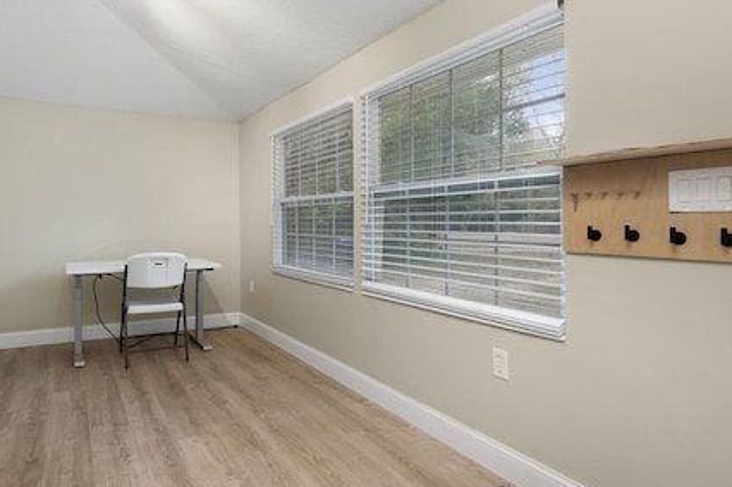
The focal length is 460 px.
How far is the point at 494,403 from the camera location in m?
2.18

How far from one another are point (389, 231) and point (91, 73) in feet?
9.64

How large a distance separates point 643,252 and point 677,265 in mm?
99

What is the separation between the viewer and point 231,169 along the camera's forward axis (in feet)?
15.5

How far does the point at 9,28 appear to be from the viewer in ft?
9.88

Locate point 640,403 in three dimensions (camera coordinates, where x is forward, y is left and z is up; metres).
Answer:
(1.71, -0.88, -0.52)

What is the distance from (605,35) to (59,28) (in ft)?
11.7

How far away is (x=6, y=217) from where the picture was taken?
11.9 ft

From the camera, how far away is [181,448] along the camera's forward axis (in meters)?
2.23

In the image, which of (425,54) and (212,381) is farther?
(212,381)

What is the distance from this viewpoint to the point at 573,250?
187 cm

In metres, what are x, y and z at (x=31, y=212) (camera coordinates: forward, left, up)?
(3.73, 2.98, 0.27)

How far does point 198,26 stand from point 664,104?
2814mm

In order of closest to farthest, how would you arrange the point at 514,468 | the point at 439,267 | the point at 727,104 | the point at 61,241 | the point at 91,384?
the point at 727,104, the point at 514,468, the point at 439,267, the point at 91,384, the point at 61,241

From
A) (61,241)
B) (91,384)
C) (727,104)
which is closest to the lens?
(727,104)

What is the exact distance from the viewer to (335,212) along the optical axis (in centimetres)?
341

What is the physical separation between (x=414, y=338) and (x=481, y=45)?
4.88 ft

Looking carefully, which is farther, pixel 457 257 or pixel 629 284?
pixel 457 257

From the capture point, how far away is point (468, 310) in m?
2.28

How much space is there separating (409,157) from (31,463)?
2.43 meters

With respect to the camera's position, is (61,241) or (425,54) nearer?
(425,54)

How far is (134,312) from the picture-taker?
333cm

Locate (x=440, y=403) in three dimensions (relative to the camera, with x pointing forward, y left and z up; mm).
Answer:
(2446, -351, -794)
